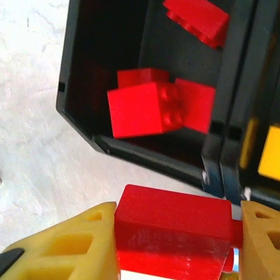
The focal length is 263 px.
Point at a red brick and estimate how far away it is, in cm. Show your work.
Location: (175, 220)
Edges: (115, 226), (238, 245)
Apparent span = √((238 - 115)² + (245 - 226)²) = 124 px
Physical span ≈ 3.8 cm
Depth = focal length · physical span / apparent span = 263 · 3.8 / 124 = 8.1 cm
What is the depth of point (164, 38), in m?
0.227
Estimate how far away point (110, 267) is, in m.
0.066
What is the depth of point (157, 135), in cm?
23.2
